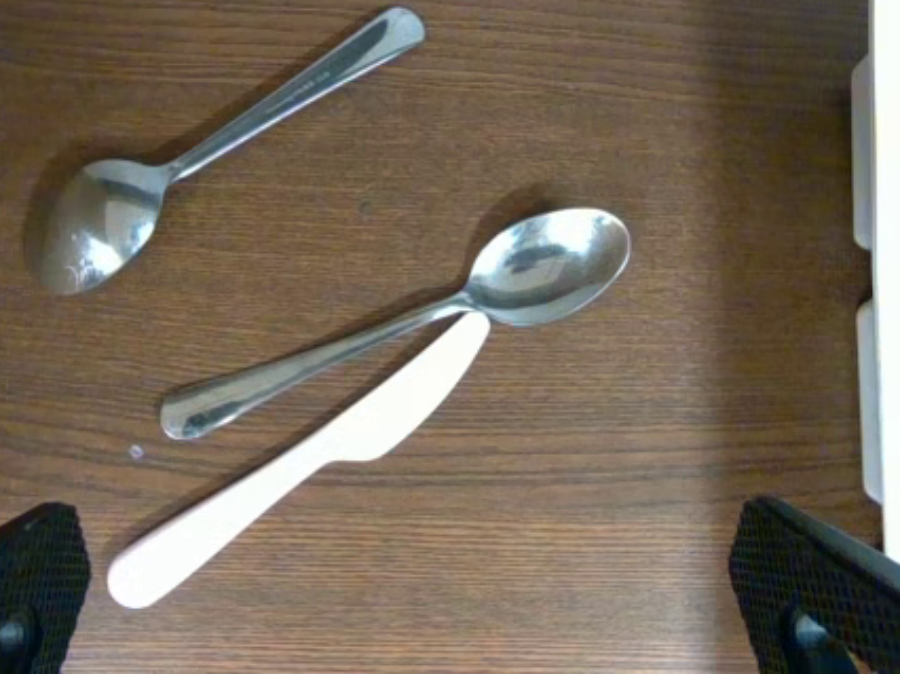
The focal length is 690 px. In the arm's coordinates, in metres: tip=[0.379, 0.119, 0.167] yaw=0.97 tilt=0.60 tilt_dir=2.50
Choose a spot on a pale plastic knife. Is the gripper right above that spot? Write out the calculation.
Pale plastic knife: pixel (358, 438)
Going straight down, the gripper lands at: (398, 443)
Offset right in the picture ≈ -0.017 m
Offset up in the picture ≈ 0.002 m
Picture right, in the arm's axes = (cos(yaw), sin(yaw)) = (cos(0.97), sin(0.97)) = (0.565, 0.825)
Picture up, in the arm's axes = (-sin(yaw), cos(yaw)) = (-0.825, 0.565)
Move = offset right × picture right + offset up × picture up = -0.017 × (0.565, 0.825) + 0.002 × (-0.825, 0.565) = (-0.011, -0.013) m
Target = tip + move = (0.379, 0.119) + (-0.011, -0.013) = (0.368, 0.106) m
Length of the move = √((-0.011)² + (-0.013)²) = 0.017 m
Lined up (within 0.02 m)? 0.017 < 0.02, so yes
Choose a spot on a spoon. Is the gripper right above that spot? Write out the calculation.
Spoon: pixel (554, 258)
Going straight down, the gripper lands at: (398, 443)
Offset right in the picture ≈ 0.062 m
Offset up in the picture ≈ 0.074 m
Picture right, in the arm's axes = (cos(yaw), sin(yaw)) = (cos(0.97), sin(0.97)) = (0.565, 0.825)
Picture up, in the arm's axes = (-sin(yaw), cos(yaw)) = (-0.825, 0.565)
Move = offset right × picture right + offset up × picture up = 0.062 × (0.565, 0.825) + 0.074 × (-0.825, 0.565) = (-0.026, 0.093) m
Target = tip + move = (0.379, 0.119) + (-0.026, 0.093) = (0.353, 0.212) m
Length of the move = √((-0.026)² + 0.093²) = 0.097 m
Lined up (within 0.02 m)? 0.097 ≥ 0.02, so no
